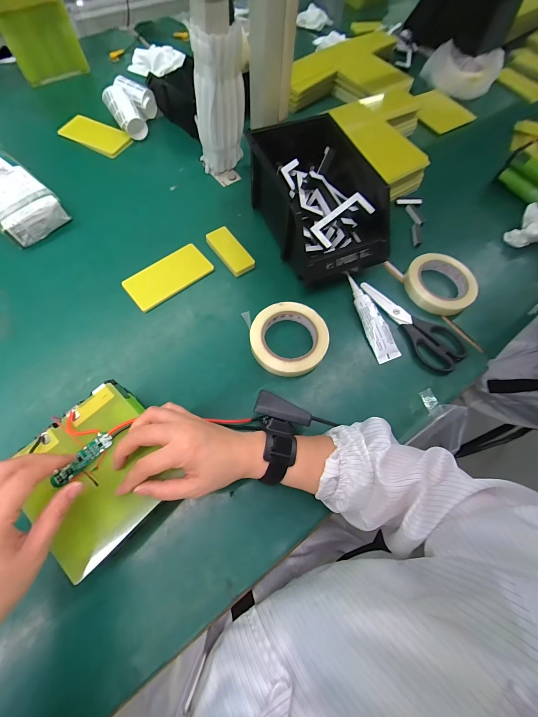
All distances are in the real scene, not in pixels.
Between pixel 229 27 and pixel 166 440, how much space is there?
562 millimetres

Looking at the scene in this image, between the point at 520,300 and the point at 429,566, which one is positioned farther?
the point at 520,300

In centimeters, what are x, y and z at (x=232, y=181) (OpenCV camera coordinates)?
(-7.2, -35.1, 58.0)

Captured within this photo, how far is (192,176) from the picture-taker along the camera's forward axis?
58.1cm

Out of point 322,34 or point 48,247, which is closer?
point 48,247

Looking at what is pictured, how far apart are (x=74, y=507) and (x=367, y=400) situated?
360mm

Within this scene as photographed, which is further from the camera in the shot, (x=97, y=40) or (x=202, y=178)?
(x=97, y=40)

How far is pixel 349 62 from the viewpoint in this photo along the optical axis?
0.70m

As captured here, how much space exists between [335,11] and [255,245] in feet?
3.44

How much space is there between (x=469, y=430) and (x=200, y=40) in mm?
1214

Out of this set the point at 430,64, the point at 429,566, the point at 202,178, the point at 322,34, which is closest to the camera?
the point at 429,566

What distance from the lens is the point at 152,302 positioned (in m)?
0.46

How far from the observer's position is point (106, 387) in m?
0.34

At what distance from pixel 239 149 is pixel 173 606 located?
29.10 inches

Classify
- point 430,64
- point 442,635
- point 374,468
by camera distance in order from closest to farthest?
1. point 442,635
2. point 374,468
3. point 430,64

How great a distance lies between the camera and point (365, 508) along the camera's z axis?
1.037 ft

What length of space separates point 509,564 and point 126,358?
0.46 meters

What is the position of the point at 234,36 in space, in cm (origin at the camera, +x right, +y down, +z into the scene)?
(-4.9, -46.5, 42.2)

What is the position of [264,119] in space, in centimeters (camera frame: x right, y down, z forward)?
(-0.9, -46.4, 56.7)

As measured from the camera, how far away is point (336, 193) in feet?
1.50

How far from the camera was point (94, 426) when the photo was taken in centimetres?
32.2

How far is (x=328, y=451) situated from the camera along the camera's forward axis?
32.3cm

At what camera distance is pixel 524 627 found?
180 millimetres
